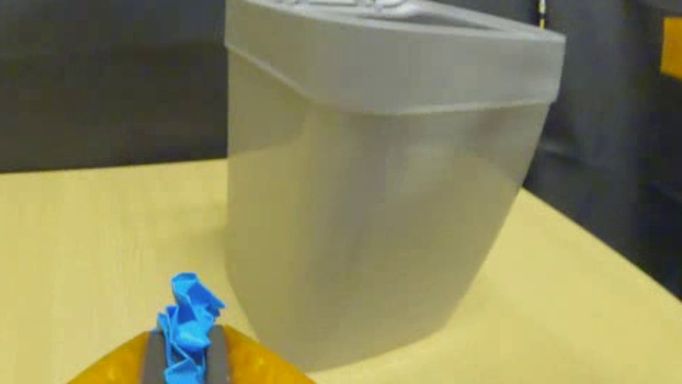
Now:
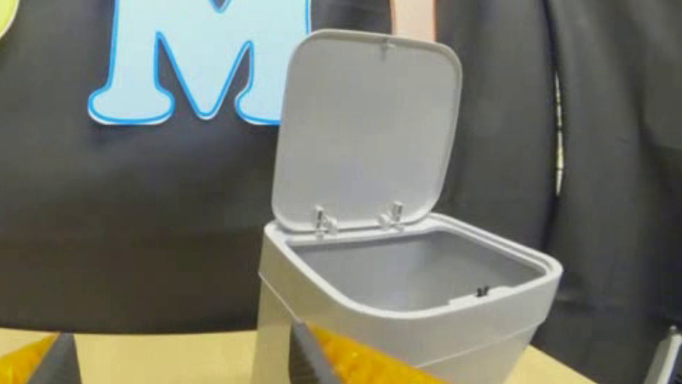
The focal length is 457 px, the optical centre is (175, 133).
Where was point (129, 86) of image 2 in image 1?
out of view
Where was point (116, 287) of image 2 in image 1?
[82, 115]
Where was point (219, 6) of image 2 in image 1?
out of view
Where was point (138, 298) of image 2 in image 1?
[106, 127]
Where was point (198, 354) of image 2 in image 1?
[173, 182]
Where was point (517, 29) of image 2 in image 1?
out of view
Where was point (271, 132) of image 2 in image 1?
out of view
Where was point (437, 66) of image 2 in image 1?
out of view
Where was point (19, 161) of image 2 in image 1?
out of view
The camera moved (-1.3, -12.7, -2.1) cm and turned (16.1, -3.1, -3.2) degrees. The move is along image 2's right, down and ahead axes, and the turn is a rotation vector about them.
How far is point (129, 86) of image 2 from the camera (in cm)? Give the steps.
Same point in image 1: out of view, so can't triangulate
Estimated depth ≈ 70.5 cm
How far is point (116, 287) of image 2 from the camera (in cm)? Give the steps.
Same point in image 1: (82, 115)
Lens distortion: too large to triangulate
Estimated depth ≈ 70.3 cm
